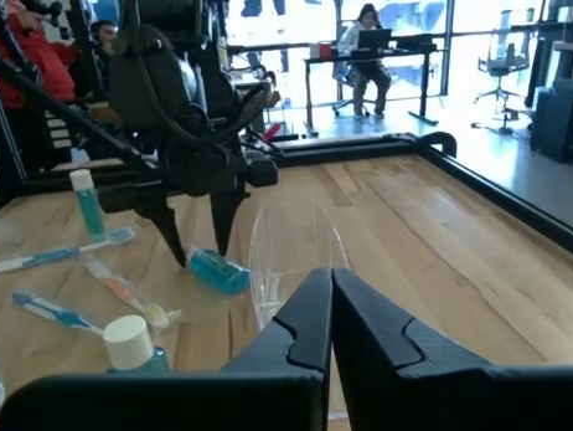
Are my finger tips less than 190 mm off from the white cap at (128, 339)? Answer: Yes.
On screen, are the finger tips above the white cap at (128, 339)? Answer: Yes.
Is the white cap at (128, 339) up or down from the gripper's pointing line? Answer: Down.
